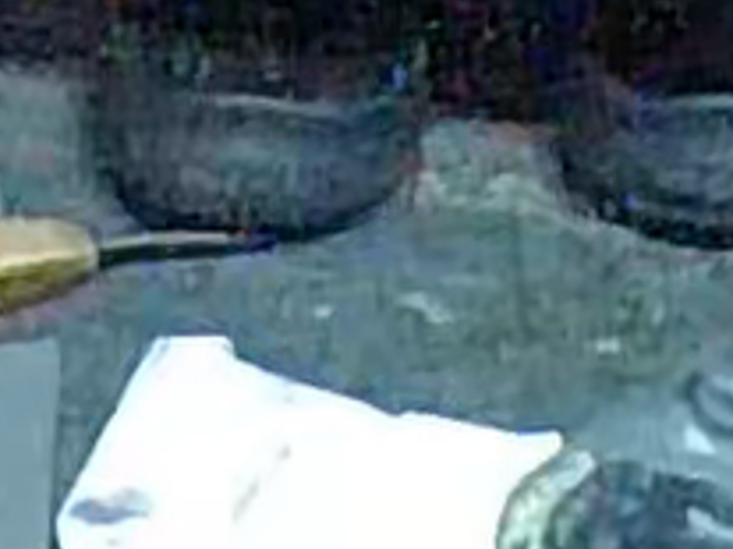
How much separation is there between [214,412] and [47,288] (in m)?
0.06

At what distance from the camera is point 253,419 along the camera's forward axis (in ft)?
1.74

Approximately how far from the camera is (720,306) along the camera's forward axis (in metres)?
0.57

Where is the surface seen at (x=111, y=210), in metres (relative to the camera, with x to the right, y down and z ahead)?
(-0.065, -0.016, 0.584)

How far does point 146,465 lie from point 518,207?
0.13 meters

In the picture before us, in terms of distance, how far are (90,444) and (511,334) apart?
4.18 inches

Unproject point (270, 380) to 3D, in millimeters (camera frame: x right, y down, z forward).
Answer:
(-22, 25, 537)

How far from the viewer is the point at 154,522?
51.3cm

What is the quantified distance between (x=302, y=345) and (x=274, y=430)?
0.117ft

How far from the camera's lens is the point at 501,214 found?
0.59 meters

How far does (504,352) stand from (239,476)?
0.248 ft

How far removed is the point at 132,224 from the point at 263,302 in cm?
4.2

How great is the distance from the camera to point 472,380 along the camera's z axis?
0.55 meters

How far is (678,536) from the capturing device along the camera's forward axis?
0.28m

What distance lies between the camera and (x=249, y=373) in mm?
538

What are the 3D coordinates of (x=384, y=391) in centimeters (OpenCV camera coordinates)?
(0.4, 2.8, 54.8)

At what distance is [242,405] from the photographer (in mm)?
532

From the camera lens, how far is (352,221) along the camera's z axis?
59.1cm
